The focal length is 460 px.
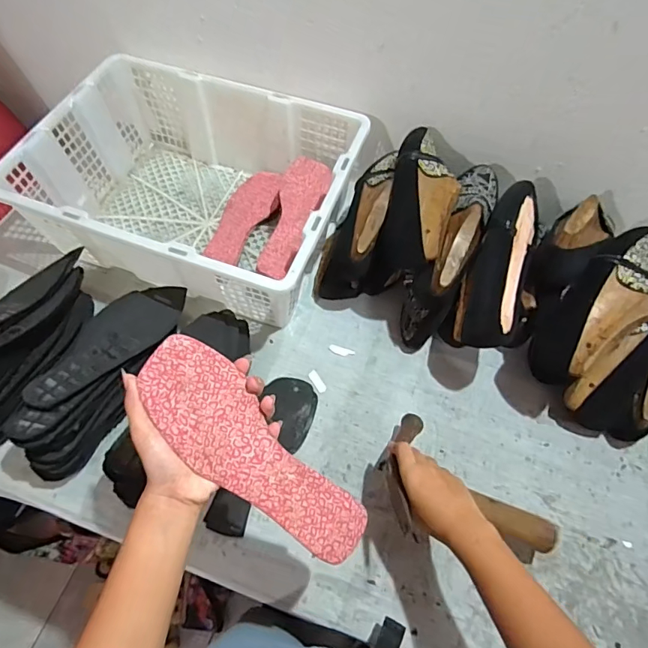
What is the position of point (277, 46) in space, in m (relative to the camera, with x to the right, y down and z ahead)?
(-0.070, -0.416, 0.690)

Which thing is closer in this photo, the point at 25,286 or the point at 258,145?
the point at 25,286

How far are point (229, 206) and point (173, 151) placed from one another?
201mm

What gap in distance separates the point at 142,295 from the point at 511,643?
1.948 ft

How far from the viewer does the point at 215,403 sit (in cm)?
40.2

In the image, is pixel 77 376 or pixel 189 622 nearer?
pixel 77 376

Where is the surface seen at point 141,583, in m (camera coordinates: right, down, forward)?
(-0.138, 0.196, 0.346)

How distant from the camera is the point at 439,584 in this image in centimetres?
54.4

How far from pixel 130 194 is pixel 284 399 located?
19.77 inches

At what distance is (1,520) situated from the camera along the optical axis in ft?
3.965

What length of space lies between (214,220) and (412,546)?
603 mm

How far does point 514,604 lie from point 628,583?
271mm

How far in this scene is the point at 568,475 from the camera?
1.995 ft

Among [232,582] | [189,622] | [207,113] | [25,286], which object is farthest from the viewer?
[189,622]

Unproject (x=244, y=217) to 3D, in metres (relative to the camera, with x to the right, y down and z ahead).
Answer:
(-0.137, -0.184, 0.794)

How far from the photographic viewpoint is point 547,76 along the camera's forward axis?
0.604 meters

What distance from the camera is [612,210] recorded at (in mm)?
724

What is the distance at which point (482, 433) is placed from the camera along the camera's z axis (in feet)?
2.097

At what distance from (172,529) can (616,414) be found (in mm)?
583

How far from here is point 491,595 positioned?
39.4 cm

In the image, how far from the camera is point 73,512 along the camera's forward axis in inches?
22.71

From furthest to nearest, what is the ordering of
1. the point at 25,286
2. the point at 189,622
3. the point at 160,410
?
the point at 189,622 → the point at 25,286 → the point at 160,410

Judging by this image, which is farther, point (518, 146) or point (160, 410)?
point (518, 146)
